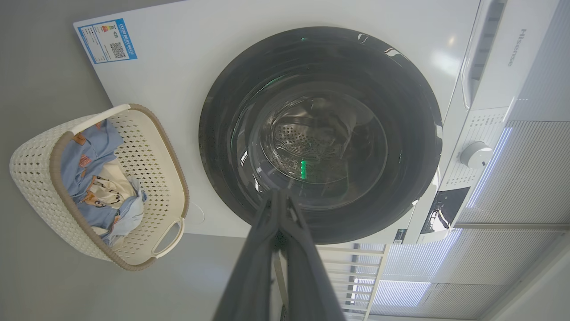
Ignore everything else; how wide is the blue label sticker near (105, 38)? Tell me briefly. roughly 0.067 meters
